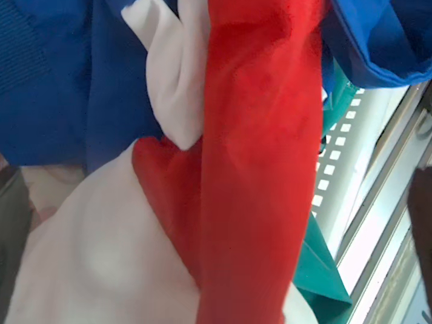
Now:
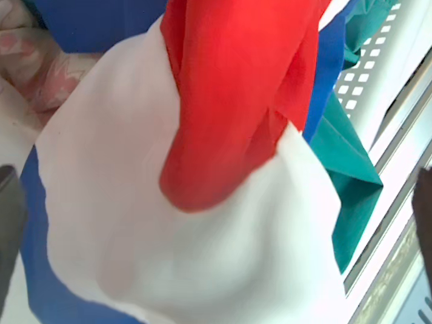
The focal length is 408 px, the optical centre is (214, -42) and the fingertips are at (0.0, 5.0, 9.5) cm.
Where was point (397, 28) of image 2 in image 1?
[362, 116]
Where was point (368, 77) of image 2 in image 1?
[334, 170]
